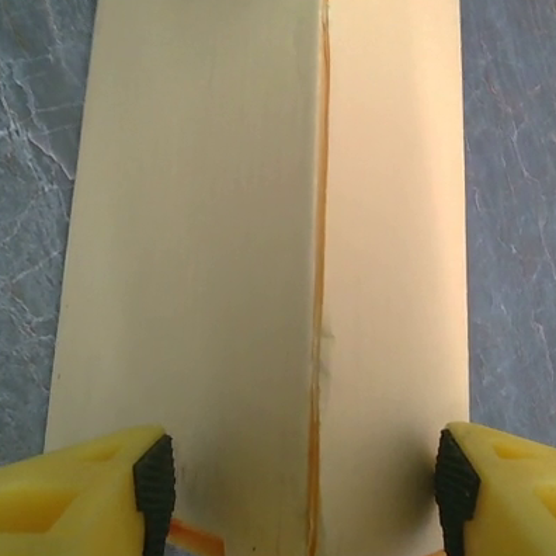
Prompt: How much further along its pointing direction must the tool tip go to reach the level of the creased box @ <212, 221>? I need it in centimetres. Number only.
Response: 2.8

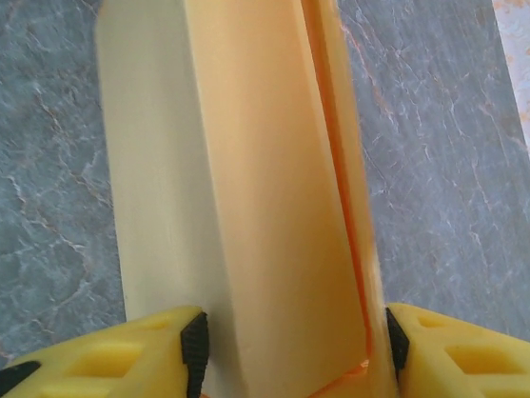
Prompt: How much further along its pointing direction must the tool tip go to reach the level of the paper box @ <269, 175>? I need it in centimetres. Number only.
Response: 1.0

